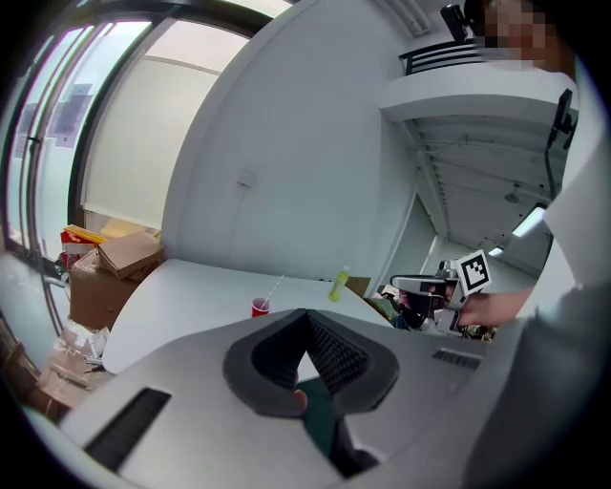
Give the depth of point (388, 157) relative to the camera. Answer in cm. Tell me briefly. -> In this image, the depth of point (388, 157) is roughly 123.0cm.
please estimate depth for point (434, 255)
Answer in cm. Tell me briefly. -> In camera coordinates, point (434, 255) has a depth of 425.0cm.
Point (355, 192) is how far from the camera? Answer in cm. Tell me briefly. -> The camera sees point (355, 192) at a depth of 112.7cm.
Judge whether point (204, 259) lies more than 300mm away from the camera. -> Yes
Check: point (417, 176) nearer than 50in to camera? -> No
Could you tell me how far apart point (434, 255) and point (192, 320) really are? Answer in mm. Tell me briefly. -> Going straight from point (434, 255) to point (192, 320) covers 6451mm.
